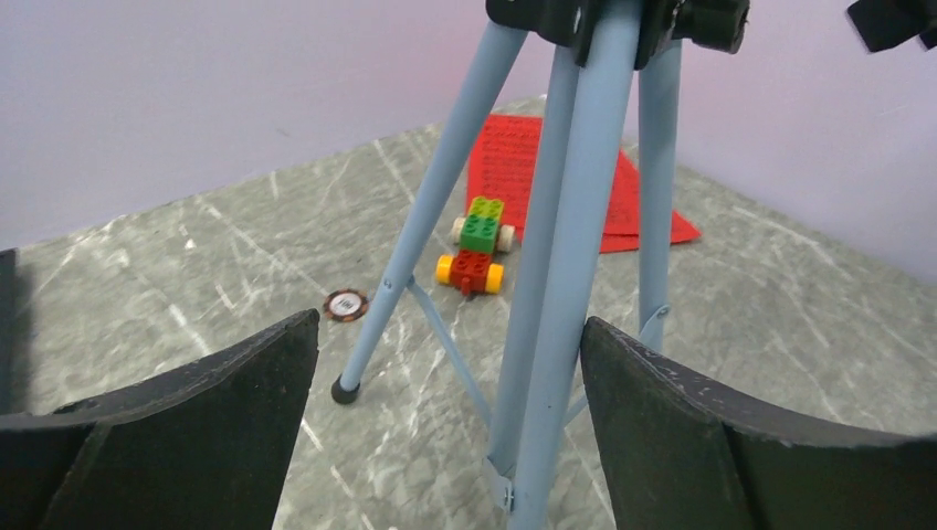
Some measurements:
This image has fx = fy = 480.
How far left/right must the TCP travel to sit in line with the small toy car located at <475, 248>? (Unit: centimetres) Use signs: + is right.

+1.2

Which is closer to the manipulator's fingertips, the poker chip located at <345, 306> or the blue leg located at <554, 332>?

blue leg

10 centimetres forward along the gripper axis — would that still leave it short of the small toy car located at <475, 248>? Reply YES or NO.

YES.

